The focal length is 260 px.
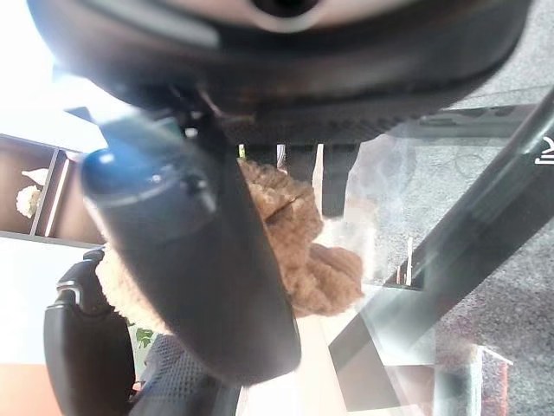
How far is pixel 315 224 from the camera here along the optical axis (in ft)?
0.329

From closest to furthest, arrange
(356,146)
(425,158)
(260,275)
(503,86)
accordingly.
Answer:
1. (260,275)
2. (356,146)
3. (503,86)
4. (425,158)

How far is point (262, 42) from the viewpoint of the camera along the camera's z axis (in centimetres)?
4.2

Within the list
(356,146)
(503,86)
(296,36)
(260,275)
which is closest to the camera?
(296,36)

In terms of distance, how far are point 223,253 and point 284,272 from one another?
39 millimetres

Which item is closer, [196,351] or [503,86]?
[196,351]

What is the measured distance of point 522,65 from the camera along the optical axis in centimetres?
51.6

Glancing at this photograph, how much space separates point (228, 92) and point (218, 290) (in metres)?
0.045

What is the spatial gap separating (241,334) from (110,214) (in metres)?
0.047

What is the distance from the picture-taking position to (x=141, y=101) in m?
0.052

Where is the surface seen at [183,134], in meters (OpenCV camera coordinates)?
(-0.020, -0.017, 0.054)

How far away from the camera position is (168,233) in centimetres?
5.3

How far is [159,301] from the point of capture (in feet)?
0.205

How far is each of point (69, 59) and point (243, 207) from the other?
0.138 ft

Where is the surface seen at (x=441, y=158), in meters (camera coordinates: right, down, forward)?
(0.396, -0.139, 0.629)

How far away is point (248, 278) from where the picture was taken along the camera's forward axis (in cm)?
6.6

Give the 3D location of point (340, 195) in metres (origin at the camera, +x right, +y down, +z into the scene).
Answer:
(0.029, -0.009, 0.120)

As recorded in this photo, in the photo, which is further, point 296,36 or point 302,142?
point 302,142

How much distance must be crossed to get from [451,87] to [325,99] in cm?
2.4

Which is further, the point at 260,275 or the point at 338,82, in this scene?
the point at 260,275

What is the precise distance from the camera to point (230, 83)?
0.157 feet

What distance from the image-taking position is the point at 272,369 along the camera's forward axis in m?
0.085

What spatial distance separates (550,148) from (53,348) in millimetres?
343
